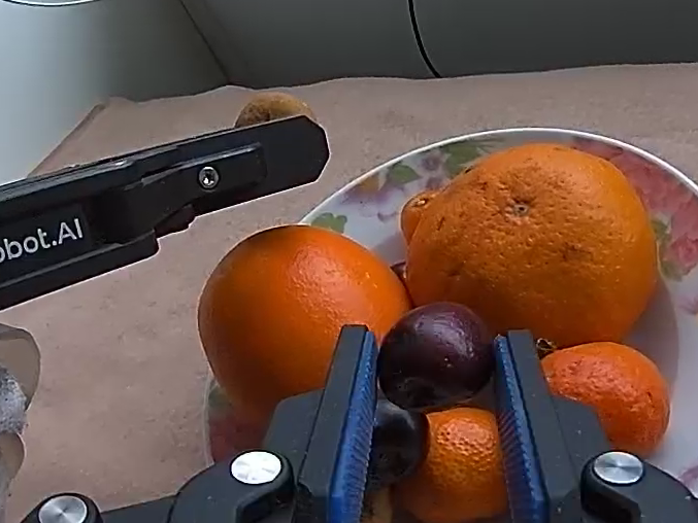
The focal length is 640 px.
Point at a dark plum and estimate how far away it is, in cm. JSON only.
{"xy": [437, 352], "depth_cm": 11.6}
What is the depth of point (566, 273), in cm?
16.0
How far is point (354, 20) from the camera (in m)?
0.521
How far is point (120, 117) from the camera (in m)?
0.479
